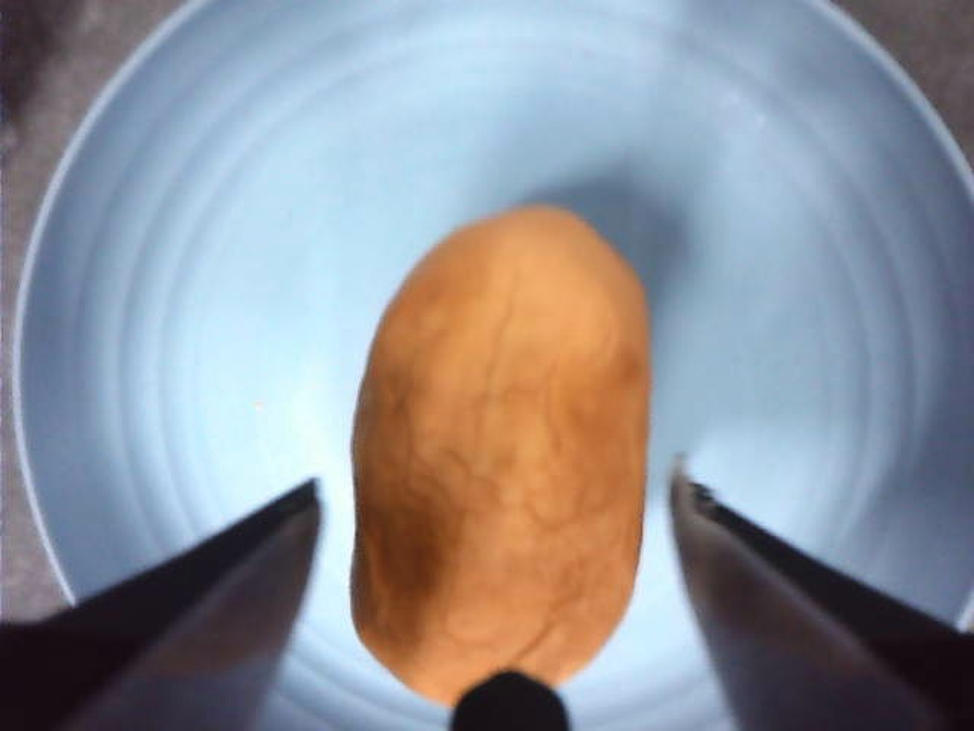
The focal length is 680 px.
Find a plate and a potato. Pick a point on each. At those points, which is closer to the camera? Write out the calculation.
Plate: at (184, 305), depth: about 15.7 cm
Potato: at (502, 520), depth: about 10.4 cm
Compare the depths: 10.4 < 15.7
Closer to the camera: potato
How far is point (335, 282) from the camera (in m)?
0.156
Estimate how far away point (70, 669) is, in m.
0.064
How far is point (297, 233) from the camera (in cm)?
15.4
